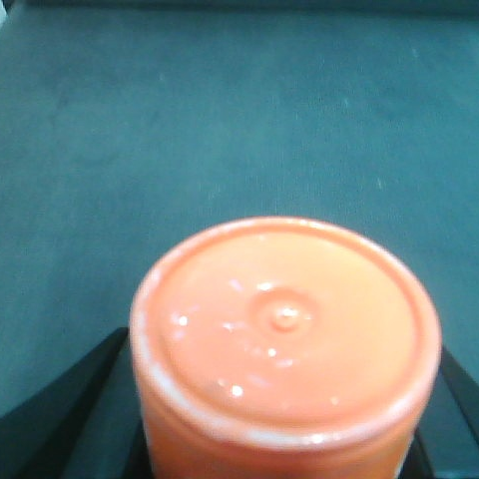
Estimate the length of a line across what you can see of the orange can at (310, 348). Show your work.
Physical span ≈ 4.9 cm
Endpoints: (132, 348), (439, 348)
Span in pixels = 439 − 132 = 307 px
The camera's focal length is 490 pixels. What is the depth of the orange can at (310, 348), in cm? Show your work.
Distance = focal length × physical span / span in pixels = 490 × 4.9 / 307 = 7.8 cm
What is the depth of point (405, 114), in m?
0.508
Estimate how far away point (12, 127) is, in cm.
49.4
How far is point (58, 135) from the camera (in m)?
0.486
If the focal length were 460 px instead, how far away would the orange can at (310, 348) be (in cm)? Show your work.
Distance = focal length × physical span / span in pixels = 460 × 4.9 / 307 = 7.3 cm
